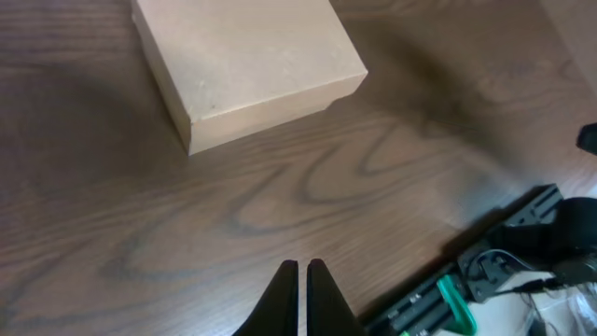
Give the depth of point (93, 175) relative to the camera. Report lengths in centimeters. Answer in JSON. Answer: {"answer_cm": 29.8}
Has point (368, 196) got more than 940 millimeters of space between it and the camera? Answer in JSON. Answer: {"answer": false}
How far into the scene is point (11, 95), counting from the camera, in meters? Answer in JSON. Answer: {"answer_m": 0.290}
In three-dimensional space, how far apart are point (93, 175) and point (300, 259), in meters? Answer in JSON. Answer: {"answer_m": 0.233}
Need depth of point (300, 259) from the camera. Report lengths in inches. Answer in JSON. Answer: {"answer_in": 13.8}
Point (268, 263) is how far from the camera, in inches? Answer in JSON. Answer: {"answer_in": 13.3}
